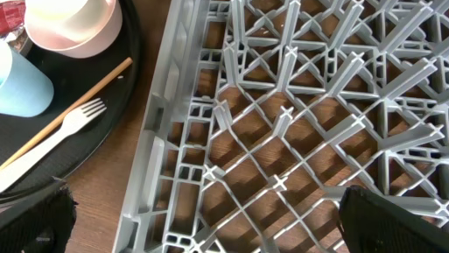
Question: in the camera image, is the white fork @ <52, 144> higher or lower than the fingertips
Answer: higher

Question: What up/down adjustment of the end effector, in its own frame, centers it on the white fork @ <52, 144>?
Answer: 12.2 centimetres down

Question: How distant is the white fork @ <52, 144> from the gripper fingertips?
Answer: 30.2 centimetres

